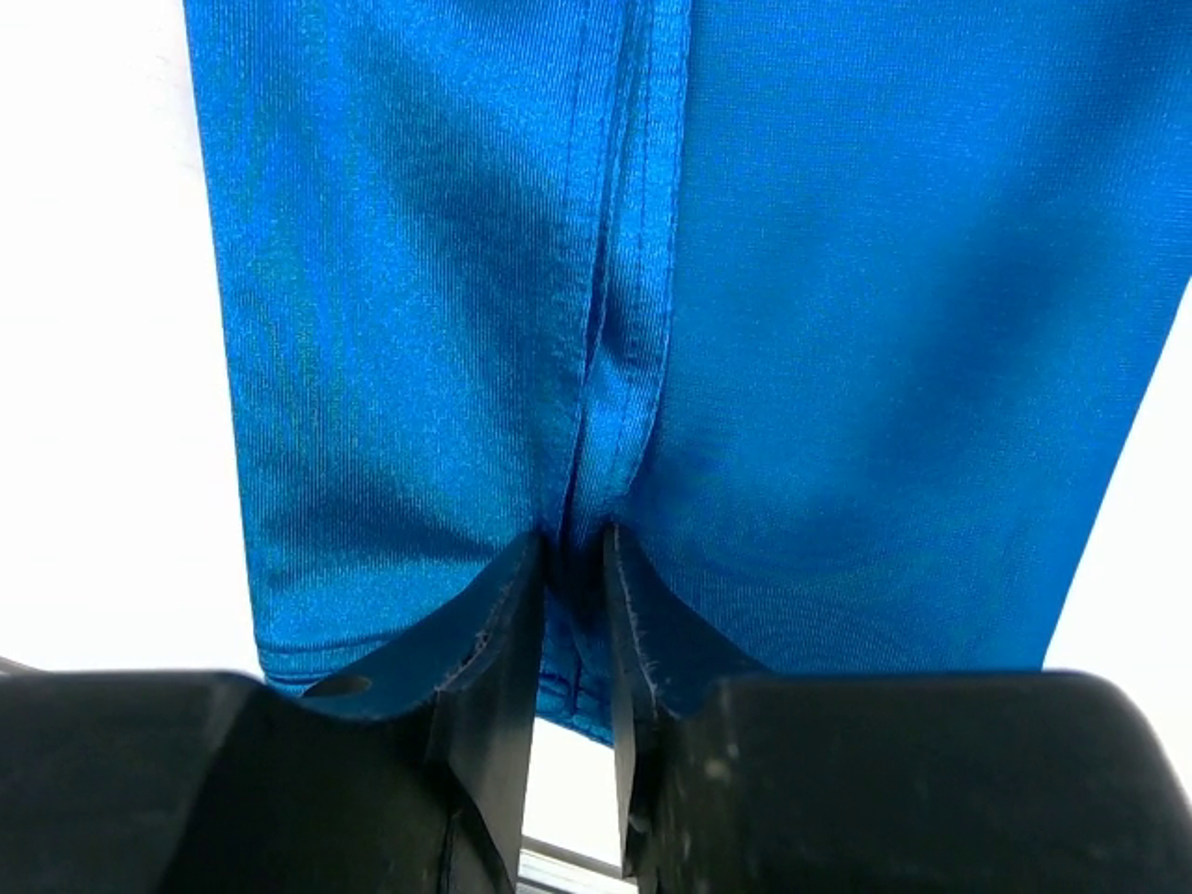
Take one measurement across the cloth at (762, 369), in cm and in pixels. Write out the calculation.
Actual size ≈ 17.0 cm
Edges: (230, 369), (1151, 369)
Size in the image = 1151 − 230 = 921 px
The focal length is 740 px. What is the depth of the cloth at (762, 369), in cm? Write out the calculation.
Depth = focal length × actual size / size in the image = 740 × 17.0 / 921 = 13.7 cm
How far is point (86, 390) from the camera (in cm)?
14.6
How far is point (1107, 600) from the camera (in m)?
0.15
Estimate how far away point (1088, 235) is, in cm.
12.4
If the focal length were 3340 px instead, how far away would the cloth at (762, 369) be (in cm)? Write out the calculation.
Depth = focal length × actual size / size in the image = 3340 × 17.0 / 921 = 61.7 cm
